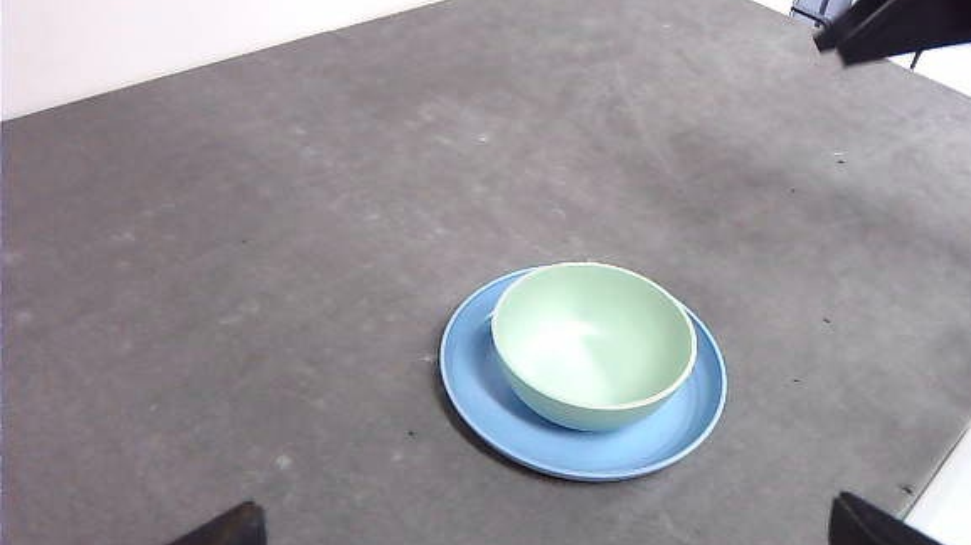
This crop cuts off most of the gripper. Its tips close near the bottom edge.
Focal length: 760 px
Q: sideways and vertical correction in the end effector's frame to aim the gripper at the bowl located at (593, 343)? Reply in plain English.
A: The alignment correction needed for the bowl located at (593, 343) in the gripper frame is 3.0 cm to the right and 13.2 cm down.
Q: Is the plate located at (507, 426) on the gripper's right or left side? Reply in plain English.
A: From what I can see, left.
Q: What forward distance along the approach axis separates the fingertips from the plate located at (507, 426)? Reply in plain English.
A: It's 34.8 cm.
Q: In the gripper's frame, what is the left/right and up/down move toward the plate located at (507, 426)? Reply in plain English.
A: The gripper should go 3.0 cm to the left and 16.3 cm down.
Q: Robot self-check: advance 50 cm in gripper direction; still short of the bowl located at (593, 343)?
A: No
